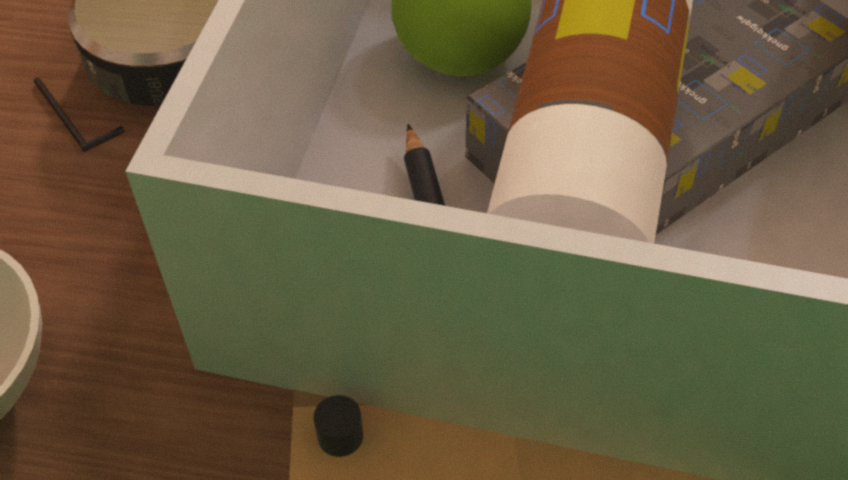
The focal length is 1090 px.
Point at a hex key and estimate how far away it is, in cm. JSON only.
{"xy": [70, 125], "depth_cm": 51.6}
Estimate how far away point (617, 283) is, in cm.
32.6
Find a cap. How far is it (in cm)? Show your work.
Position in the image: (338, 425)
Opposite edges: (333, 396), (345, 455)
Apparent span = sqrt((345 - 333)**2 + (455 - 396)**2) = 60 px
True span ~ 2.2 cm
Distance from the camera = focal length * true span / apparent span = 1090 * 2.2 / 60 = 40.0 cm
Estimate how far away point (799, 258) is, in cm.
46.2
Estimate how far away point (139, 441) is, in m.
0.42
